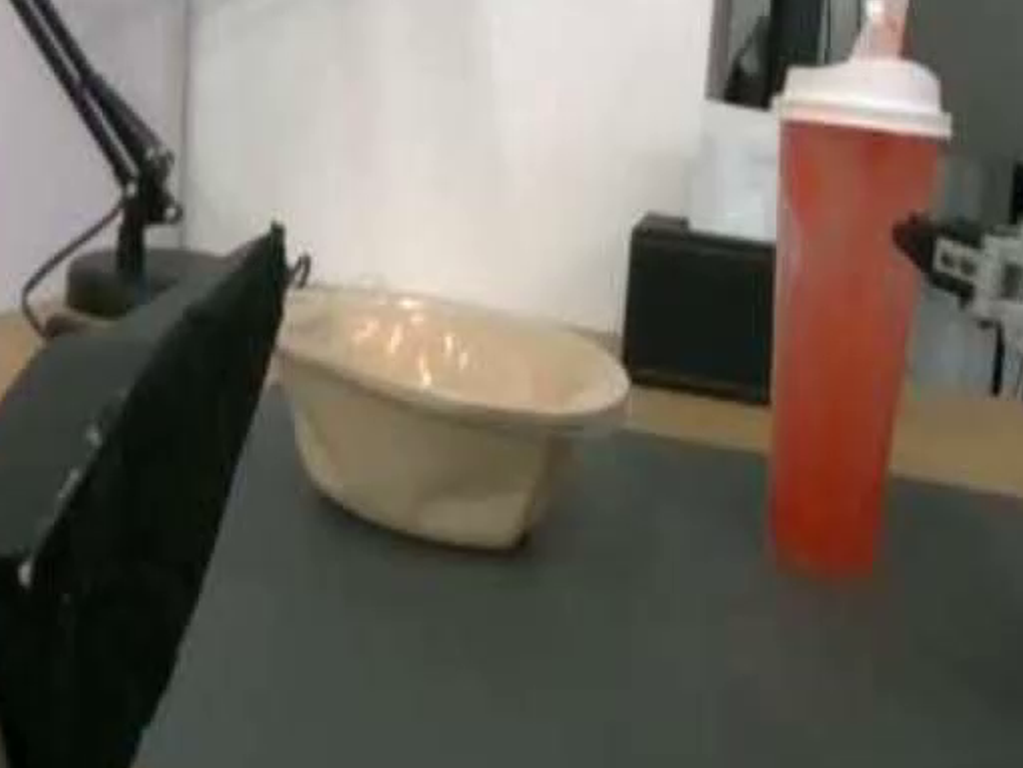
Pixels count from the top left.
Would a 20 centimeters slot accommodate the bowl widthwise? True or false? True
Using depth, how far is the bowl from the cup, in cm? About 19 centimeters
